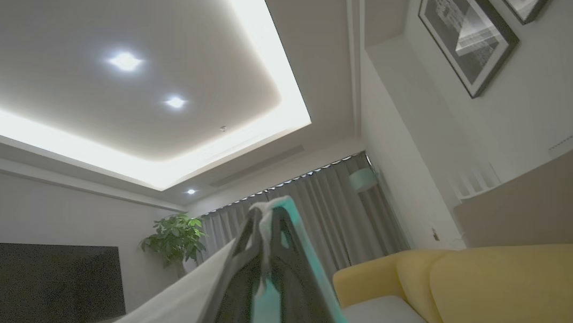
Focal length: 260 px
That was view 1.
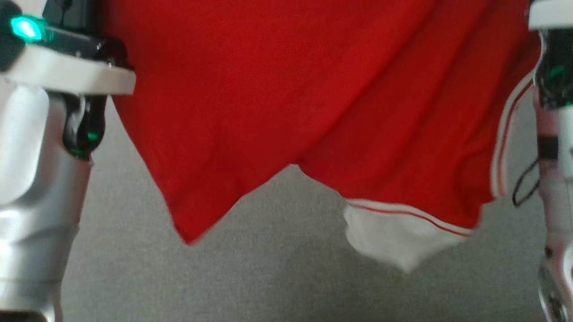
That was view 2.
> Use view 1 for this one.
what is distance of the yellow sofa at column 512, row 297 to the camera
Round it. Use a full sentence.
From the look of it, the yellow sofa at column 512, row 297 is 0.6 m from the camera.
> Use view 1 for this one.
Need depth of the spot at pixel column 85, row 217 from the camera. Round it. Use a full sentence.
In camera coordinates, the spot at pixel column 85, row 217 has a depth of 2.5 m.
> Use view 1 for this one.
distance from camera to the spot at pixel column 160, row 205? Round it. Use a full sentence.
The range from the camera to the spot at pixel column 160, row 205 is 3.6 m.
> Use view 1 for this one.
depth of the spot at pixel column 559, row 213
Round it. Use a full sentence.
Seen from the camera, the spot at pixel column 559, row 213 lies at a depth of 0.8 m.
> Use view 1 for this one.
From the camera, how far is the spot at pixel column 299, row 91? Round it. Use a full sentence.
The spot at pixel column 299, row 91 has a depth from the camera of 2.7 m.
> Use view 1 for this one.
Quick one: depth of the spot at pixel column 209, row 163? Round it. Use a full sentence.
The camera sees the spot at pixel column 209, row 163 at a depth of 3.4 m.
